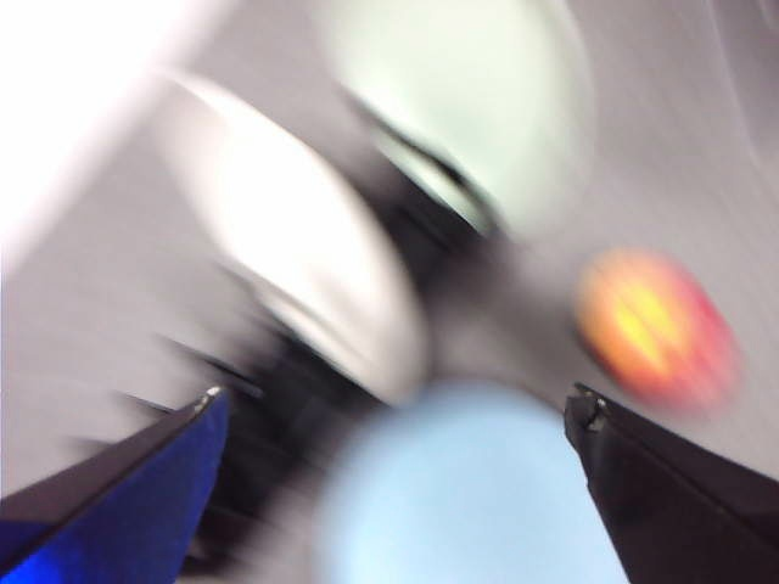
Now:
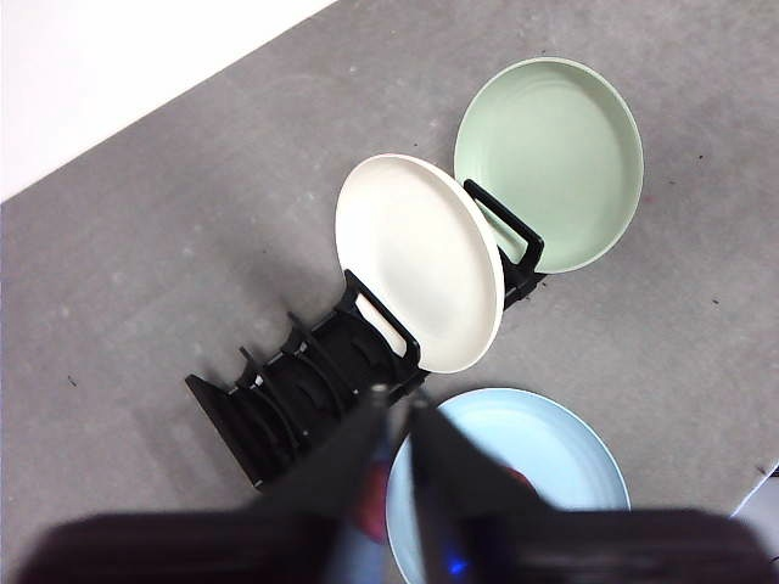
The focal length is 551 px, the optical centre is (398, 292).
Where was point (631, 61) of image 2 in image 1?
out of view
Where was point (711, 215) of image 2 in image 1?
[743, 49]
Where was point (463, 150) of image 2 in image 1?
[351, 60]
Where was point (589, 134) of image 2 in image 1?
out of view
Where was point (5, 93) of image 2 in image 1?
out of view
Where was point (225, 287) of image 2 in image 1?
[143, 304]
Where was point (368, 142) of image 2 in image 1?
[280, 89]
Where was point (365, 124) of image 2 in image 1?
[276, 68]
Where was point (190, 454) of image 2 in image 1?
hidden
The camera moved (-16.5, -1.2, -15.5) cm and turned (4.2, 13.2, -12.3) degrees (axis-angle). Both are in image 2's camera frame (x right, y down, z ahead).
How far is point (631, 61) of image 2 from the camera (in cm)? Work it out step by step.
Same point in image 1: out of view, so can't triangulate
Estimated depth ≈ 71.5 cm
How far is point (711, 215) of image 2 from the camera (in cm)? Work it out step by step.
Same point in image 1: (743, 49)
Lens distortion: small
Corrected for the turn = (743, 49) rotated by (-4.2, -13.2, 12.3) degrees = (614, 175)
Parallax in x = 614 − 711 = -97 px
Pixels from centre = 614 − 398 = 216 px
Depth = (focal length × move right − pixels from centre × move ahead) / parallax = (551 × (-16.5) − 216 × (-15.5)) / (-97) = (-9091.5 − (-3348)) / (-97) = -5743.5 / (-97) = 59.2 cm
